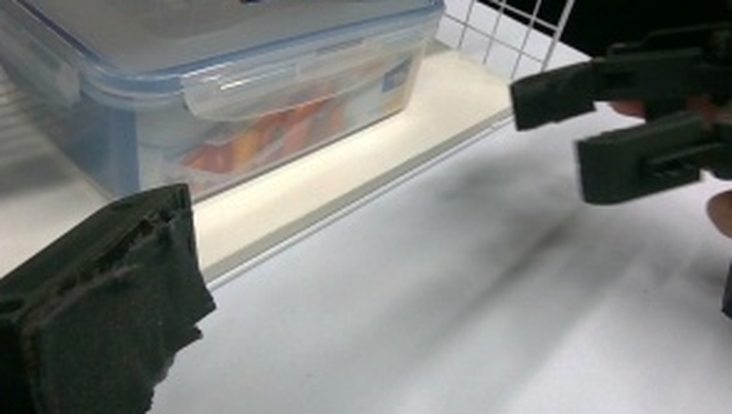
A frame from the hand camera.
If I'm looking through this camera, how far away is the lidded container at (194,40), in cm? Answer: 20.9 cm
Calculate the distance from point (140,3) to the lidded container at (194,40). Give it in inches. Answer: 1.4 in
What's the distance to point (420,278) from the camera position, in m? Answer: 0.248 m
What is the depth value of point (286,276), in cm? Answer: 23.6 cm
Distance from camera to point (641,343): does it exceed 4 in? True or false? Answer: true
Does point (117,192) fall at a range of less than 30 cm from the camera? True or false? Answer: true
